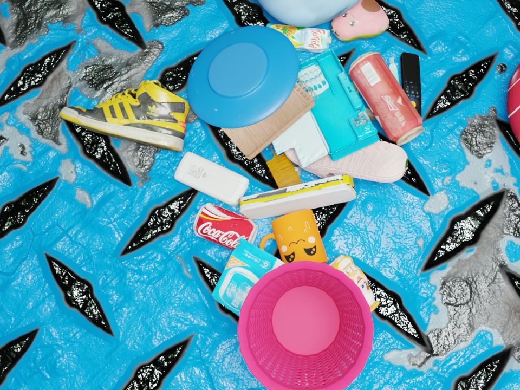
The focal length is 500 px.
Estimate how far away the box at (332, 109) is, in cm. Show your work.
Opposite edges: (301, 63), (348, 155)
Physical size ~ 19.0 cm
Size in pixels = sqrt((348 - 301)**2 + (155 - 63)**2) = 103 px
Distance = focal length * physical size / size in pixels = 500 * 19.0 / 103 = 92.2 cm
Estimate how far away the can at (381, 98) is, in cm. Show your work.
Opposite edges: (358, 56), (412, 139)
Physical size ~ 17.7 cm
Size in pixels = sqrt((412 - 358)**2 + (139 - 56)**2) = 99 px
Distance = focal length * physical size / size in pixels = 500 * 17.7 / 99 = 89.4 cm
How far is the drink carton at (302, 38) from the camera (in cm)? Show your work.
Opposite edges: (267, 26), (329, 32)
Physical size ~ 12.2 cm
Size in pixels = sqrt((329 - 267)**2 + (32 - 26)**2) = 62 px
Distance = focal length * physical size / size in pixels = 500 * 12.2 / 62 = 98.4 cm
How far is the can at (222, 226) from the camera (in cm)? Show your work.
Opposite edges: (196, 216), (254, 239)
Physical size ~ 11.2 cm
Size in pixels = sqrt((254 - 196)**2 + (239 - 216)**2) = 62 px
Distance = focal length * physical size / size in pixels = 500 * 11.2 / 62 = 90.3 cm
